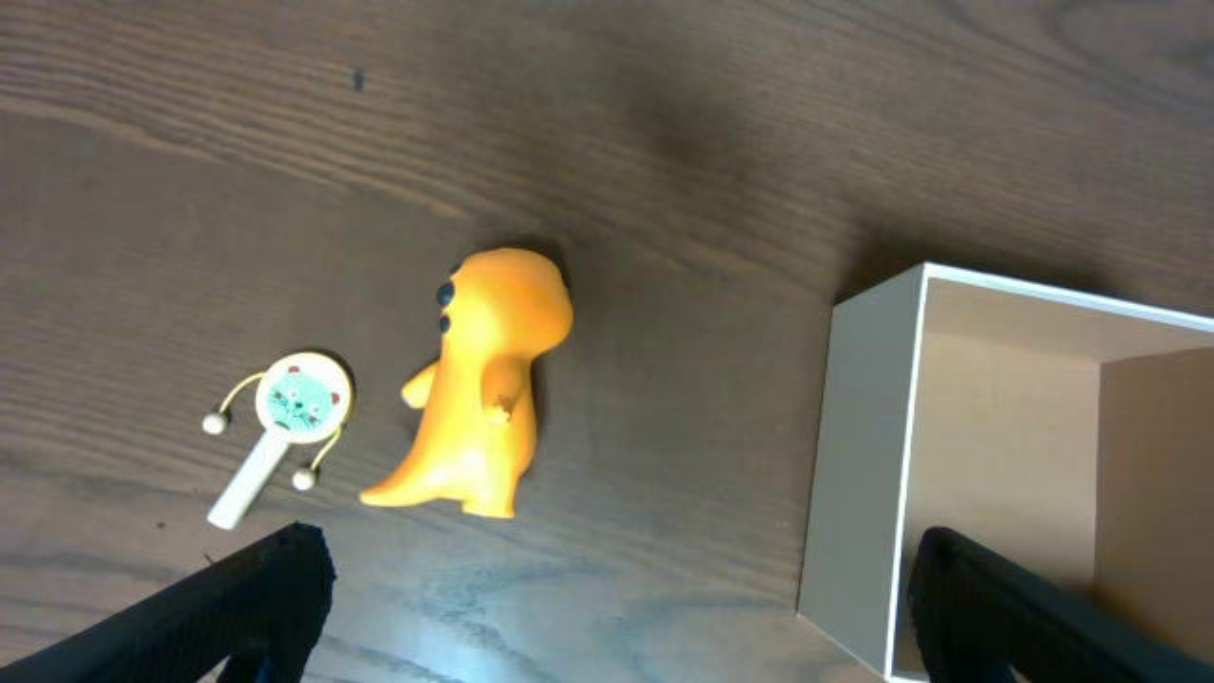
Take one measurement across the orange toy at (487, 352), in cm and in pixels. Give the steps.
Physical size ~ 12.9 cm
Edge pixels: (439, 497), (521, 251)
Size in pixels = sqrt((521 - 439)**2 + (497 - 251)**2) = 259 px
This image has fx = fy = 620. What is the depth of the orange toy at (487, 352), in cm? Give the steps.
Depth = focal length * physical size / size in pixels = 620 * 12.9 / 259 = 30.9 cm
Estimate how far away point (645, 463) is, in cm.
36.0
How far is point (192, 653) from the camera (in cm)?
6.8
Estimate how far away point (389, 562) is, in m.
0.339
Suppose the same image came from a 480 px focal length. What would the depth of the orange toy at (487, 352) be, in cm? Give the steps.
Depth = focal length * physical size / size in pixels = 480 * 12.9 / 259 = 23.9 cm
